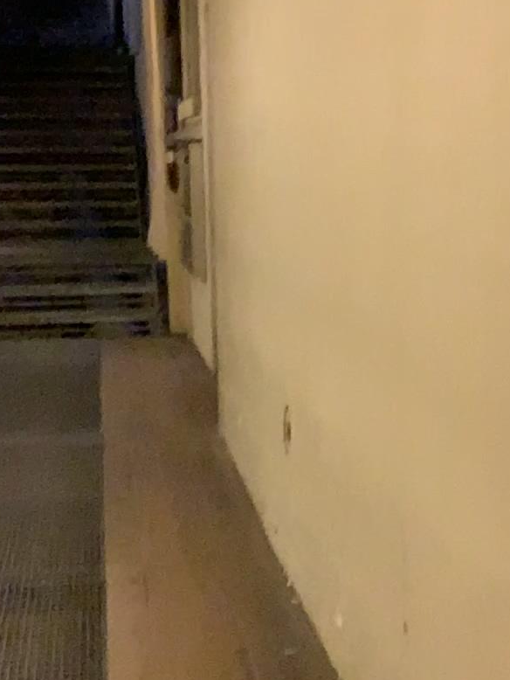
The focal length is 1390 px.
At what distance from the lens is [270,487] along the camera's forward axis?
4.52m

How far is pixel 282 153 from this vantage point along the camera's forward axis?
3.97m

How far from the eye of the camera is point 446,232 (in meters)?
2.28

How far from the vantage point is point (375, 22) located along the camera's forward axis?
2.81 m

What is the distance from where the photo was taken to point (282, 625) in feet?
13.0

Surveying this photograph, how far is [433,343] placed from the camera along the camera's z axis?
2.36 metres

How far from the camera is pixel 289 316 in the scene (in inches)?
153

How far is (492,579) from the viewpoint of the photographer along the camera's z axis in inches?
81.4

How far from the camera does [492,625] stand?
208 cm
